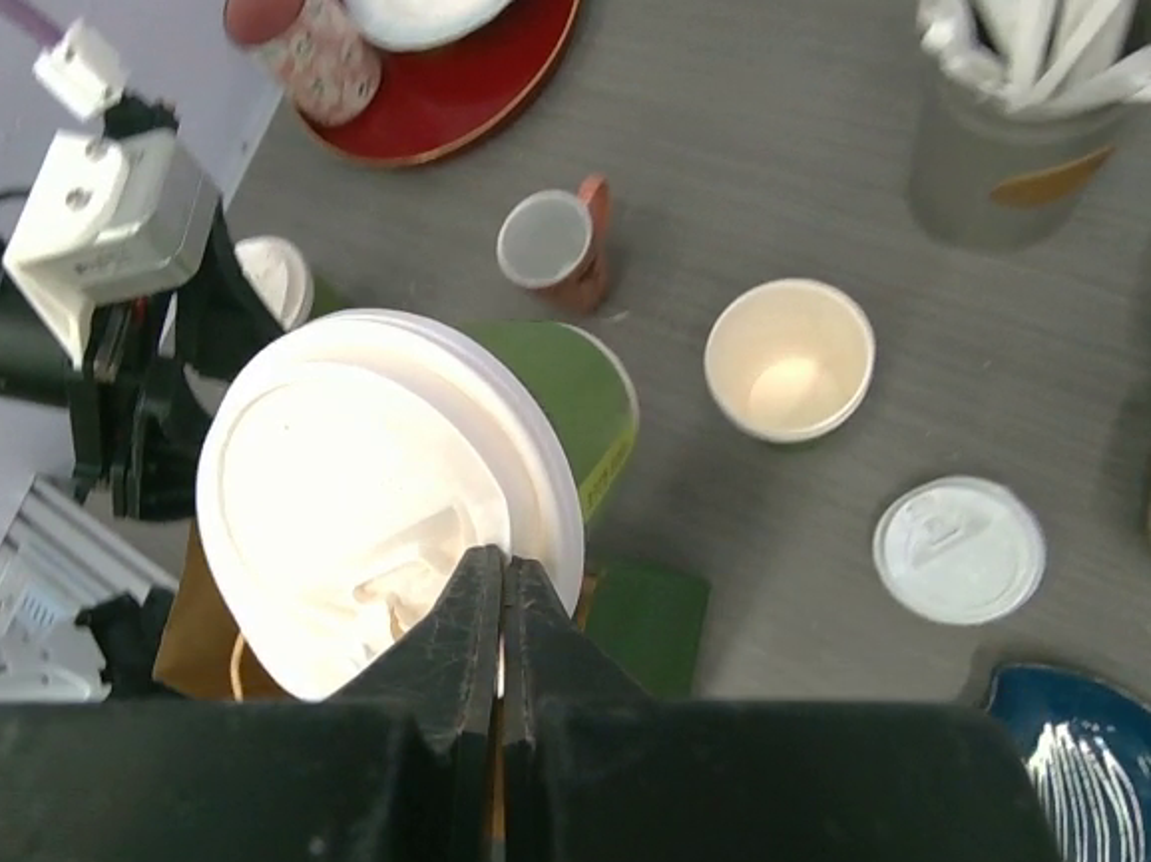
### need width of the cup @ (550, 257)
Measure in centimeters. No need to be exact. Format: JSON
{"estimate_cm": 7}

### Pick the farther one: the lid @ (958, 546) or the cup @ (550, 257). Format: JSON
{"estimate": "cup"}

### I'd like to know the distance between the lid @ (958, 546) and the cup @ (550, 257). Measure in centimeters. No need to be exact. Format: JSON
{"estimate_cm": 32}

